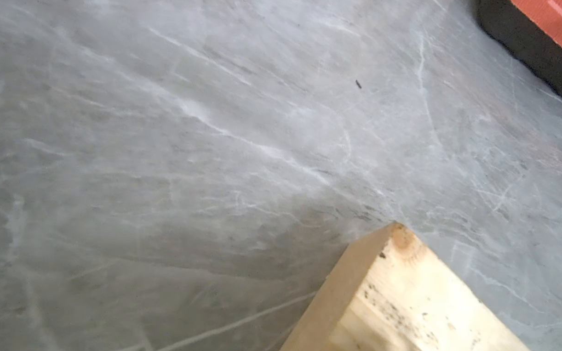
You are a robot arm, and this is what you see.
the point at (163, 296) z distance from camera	5 inches
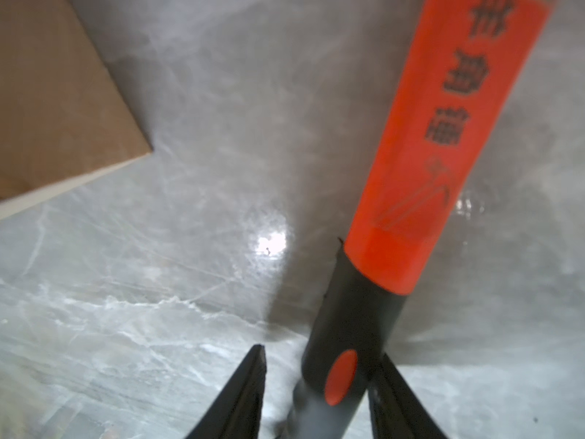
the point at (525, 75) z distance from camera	2 inches
